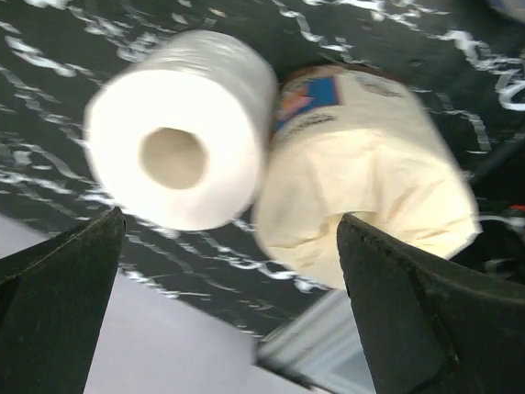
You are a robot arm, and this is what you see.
Input: If we want the white paper towel roll at [175, 127] and the labelled roll at [359, 150] less likely to touch, which way should the white paper towel roll at [175, 127] be nudged sideways in the picture, right or left?
a) left
b) right
Output: a)
Input: Which way would a fan aimed from the white paper towel roll at [175, 127] at the labelled roll at [359, 150] push the air, right or left as seen by the camera?
a) right
b) left
Output: a)
